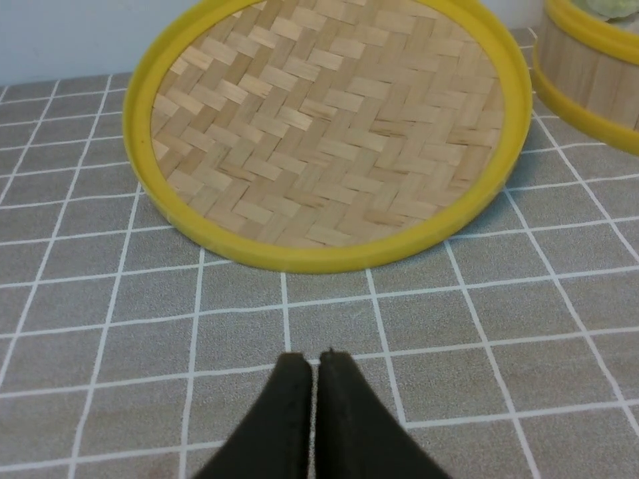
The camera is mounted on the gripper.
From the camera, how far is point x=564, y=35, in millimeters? 413 millimeters
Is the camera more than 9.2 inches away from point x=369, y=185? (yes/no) Yes
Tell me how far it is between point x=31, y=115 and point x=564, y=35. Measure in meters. 0.409 meters
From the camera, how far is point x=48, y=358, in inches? 11.5 inches
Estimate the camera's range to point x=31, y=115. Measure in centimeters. 48.9 centimeters
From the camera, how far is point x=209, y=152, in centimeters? 38.7 centimeters
